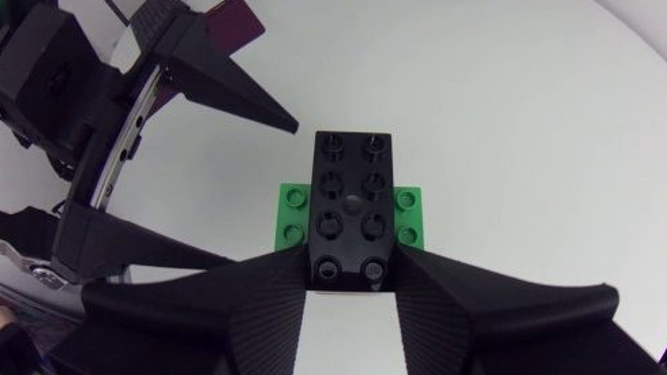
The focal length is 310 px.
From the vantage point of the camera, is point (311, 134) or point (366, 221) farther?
point (311, 134)

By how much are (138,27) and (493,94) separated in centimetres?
95.9

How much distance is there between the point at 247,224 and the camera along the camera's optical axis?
34.0 cm

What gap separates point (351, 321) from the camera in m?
0.267

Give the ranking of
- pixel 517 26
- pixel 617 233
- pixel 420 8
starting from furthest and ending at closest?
pixel 420 8 > pixel 517 26 > pixel 617 233

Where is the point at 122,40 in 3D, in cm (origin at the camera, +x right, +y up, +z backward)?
(-73.2, 48.1, -78.6)

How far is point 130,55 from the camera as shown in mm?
682

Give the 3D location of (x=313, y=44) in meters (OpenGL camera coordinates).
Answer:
(-0.034, 0.216, -0.436)

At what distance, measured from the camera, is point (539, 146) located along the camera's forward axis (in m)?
0.273

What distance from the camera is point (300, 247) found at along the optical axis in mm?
101

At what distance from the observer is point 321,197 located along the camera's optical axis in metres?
0.115

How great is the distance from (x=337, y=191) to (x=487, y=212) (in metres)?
0.212

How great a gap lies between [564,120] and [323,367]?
36.2 centimetres

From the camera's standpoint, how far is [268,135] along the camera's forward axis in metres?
0.384

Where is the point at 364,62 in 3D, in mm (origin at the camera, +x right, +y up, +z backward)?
(40, 166, -388)

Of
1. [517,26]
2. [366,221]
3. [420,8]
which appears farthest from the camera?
[420,8]

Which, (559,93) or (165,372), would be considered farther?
(559,93)

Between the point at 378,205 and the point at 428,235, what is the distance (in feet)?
0.601

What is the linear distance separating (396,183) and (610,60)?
36.5cm

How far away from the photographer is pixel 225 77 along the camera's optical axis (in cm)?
13.7

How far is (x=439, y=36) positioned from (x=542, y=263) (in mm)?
317

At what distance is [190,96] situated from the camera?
0.163m

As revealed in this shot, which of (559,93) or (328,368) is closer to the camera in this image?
(328,368)
